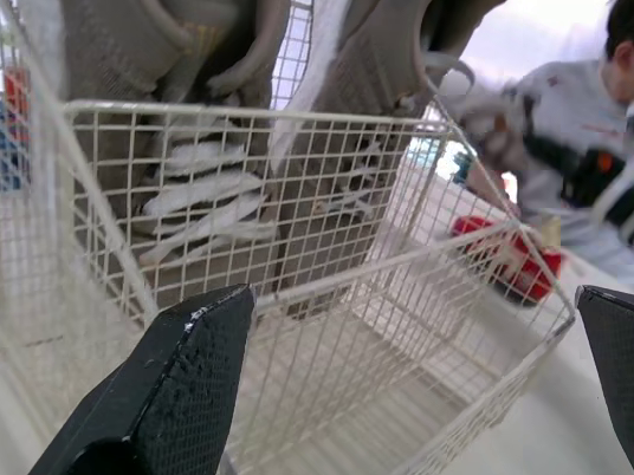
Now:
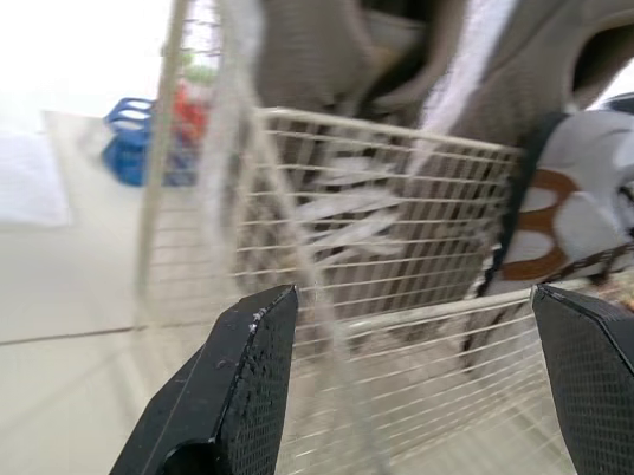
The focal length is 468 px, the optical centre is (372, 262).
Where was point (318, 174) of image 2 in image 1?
[160, 166]
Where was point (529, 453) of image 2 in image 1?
[435, 408]
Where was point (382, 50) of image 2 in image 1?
[200, 27]
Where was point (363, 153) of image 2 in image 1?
[207, 138]
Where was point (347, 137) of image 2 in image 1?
[182, 124]
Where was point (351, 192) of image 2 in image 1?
[203, 180]
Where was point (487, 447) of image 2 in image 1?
[395, 409]
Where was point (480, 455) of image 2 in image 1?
[388, 418]
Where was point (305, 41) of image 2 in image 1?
[102, 24]
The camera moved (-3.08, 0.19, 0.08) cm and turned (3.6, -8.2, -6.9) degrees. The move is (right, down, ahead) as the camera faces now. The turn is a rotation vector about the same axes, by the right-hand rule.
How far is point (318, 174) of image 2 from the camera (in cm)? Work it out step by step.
Same point in image 1: (160, 166)
Lens distortion: small
Without the rotation = (160, 166) rotated by (-3.6, 8.2, 6.9) degrees = (248, 181)
Shift in x = 248 − 318 = -70 px
Pixels from centre = 248 − 372 = -124 px
Depth = (focal length × move right − pixels from centre × move ahead) / shift = (468 × (-3.08) − (-124) × 0.08) / (-70) = (-1441.44 − (-9.92)) / (-70) = -1431.52 / (-70) = 20.5 cm
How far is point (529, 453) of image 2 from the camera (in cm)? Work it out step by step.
Same point in image 1: (435, 408)
Lens distortion: small
Without the rotation = (435, 408) rotated by (-3.6, 8.2, 6.9) degrees = (486, 457)
Shift in x = 486 − 529 = -43 px
Pixels from centre = 486 − 372 = 114 px
Depth = (focal length × move right − pixels from centre × move ahead) / shift = (468 × (-3.08) − 114 × 0.08) / (-43) = (-1441.44 − 9.12) / (-43) = -1450.56 / (-43) = 33.7 cm
